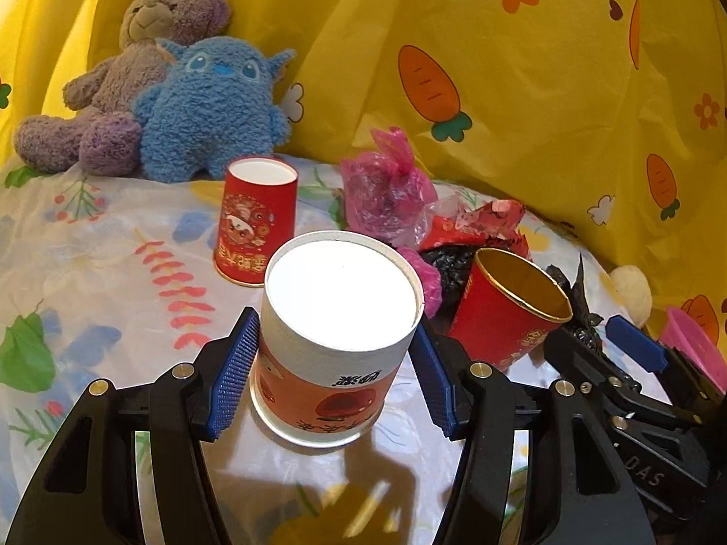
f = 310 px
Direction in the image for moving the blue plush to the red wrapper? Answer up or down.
down
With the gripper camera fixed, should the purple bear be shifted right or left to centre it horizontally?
right
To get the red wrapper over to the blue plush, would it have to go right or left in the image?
left
